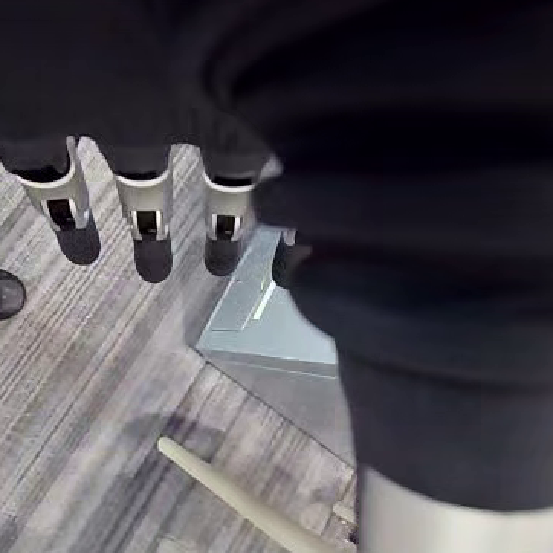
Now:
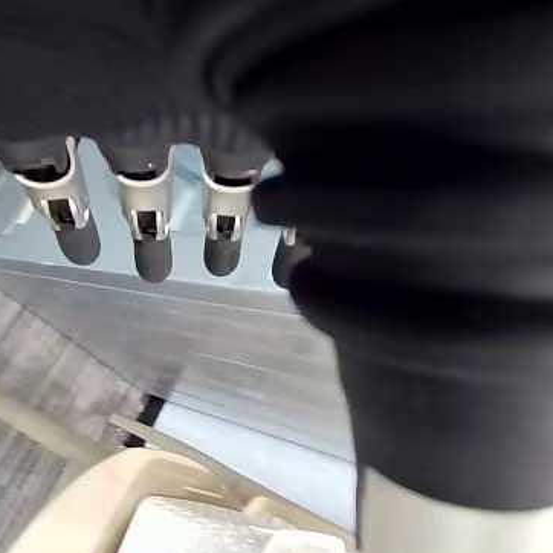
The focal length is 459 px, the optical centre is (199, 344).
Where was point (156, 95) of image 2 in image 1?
on the gripper
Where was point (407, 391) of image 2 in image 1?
on the gripper
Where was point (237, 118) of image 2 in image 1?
on the gripper
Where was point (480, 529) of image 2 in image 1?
on the gripper
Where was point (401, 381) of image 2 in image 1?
on the gripper
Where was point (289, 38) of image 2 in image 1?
on the gripper
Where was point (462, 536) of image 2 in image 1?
on the gripper
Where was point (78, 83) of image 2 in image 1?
on the gripper
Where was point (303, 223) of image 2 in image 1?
on the gripper
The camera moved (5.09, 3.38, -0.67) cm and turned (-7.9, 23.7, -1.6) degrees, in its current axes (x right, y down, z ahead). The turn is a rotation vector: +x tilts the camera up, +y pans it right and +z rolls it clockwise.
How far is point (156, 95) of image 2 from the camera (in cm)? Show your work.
In image 1: it moves with the camera, so can't triangulate
Estimated depth ~ 6.5 cm
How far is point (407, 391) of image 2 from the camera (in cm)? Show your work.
In image 1: it moves with the camera, so can't triangulate
Estimated depth ~ 6.1 cm
